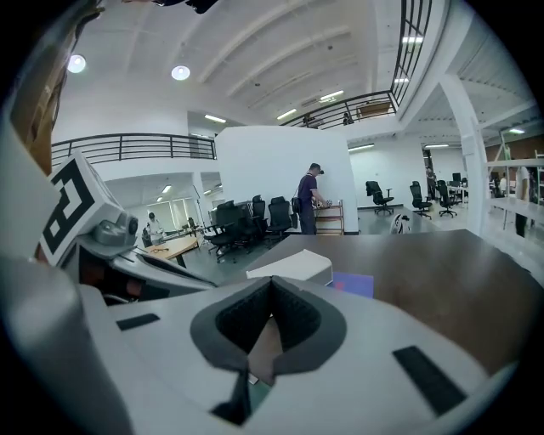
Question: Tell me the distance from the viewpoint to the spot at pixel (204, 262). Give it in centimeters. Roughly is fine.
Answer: Its depth is about 252 centimeters.

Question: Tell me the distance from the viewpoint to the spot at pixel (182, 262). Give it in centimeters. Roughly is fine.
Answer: Its depth is about 132 centimeters.

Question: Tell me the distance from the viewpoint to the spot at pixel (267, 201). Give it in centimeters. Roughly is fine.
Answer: Its depth is about 331 centimeters.

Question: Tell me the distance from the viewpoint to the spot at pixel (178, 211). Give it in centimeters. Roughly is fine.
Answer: Its depth is about 549 centimeters.

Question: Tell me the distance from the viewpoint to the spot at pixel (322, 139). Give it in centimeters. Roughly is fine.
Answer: Its depth is about 238 centimeters.

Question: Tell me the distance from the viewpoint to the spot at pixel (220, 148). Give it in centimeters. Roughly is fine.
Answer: Its depth is about 386 centimeters.

